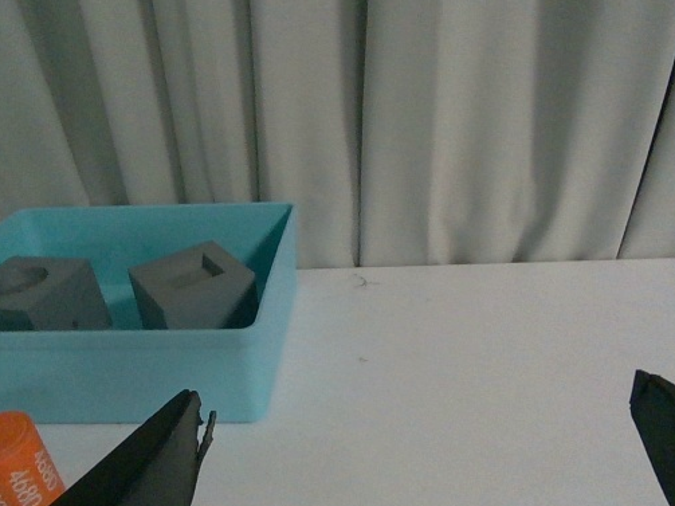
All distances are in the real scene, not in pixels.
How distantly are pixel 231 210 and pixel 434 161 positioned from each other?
0.230 metres

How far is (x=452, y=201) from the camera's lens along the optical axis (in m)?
0.635

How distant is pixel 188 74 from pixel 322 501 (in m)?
0.419

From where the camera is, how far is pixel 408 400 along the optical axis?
469 millimetres

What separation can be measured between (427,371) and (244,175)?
29.5cm

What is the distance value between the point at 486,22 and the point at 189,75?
0.984 ft

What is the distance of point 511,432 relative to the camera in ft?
1.416

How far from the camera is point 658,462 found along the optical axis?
0.091 meters

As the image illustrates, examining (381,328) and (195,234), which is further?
(195,234)

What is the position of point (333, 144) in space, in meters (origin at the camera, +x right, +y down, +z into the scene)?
(-0.004, -0.119, 0.592)

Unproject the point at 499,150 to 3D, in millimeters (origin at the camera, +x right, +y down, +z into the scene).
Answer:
(183, -114, 600)

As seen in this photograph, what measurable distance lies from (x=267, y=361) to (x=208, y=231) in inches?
8.63

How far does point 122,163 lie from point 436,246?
0.374m

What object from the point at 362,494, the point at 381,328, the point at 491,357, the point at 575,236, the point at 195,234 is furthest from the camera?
the point at 575,236

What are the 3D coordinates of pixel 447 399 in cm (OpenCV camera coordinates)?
(9.8, 13.1, 46.9)

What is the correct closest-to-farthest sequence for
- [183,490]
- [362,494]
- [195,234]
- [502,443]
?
[183,490] < [362,494] < [502,443] < [195,234]

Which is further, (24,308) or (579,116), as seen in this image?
(579,116)

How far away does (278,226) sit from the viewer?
0.605 metres

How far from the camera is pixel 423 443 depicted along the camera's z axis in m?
0.426

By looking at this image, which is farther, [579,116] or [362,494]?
[579,116]

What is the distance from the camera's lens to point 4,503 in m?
0.342

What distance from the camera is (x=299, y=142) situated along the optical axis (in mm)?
589

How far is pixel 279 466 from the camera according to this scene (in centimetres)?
41.3
